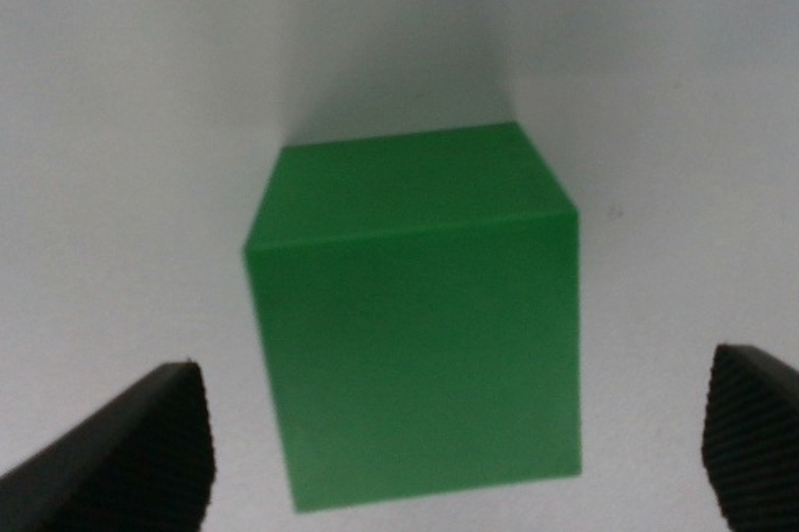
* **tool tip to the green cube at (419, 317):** 2.7 cm
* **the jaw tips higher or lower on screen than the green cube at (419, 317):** lower
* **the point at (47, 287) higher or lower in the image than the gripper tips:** higher
